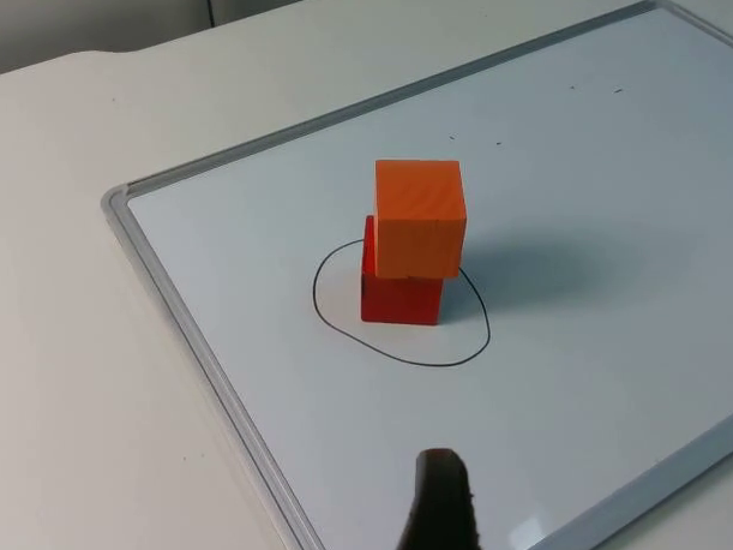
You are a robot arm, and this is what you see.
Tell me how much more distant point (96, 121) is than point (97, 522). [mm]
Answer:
Something like 245 millimeters.
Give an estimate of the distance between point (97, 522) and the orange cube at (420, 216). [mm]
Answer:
Somewhere around 238 millimeters.
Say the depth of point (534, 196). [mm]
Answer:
It's roughly 562 millimeters from the lens.
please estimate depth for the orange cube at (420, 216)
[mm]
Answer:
Close to 400 millimeters.
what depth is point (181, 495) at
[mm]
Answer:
403 millimeters or so.
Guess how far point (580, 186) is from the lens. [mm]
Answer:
It's about 569 millimeters away.
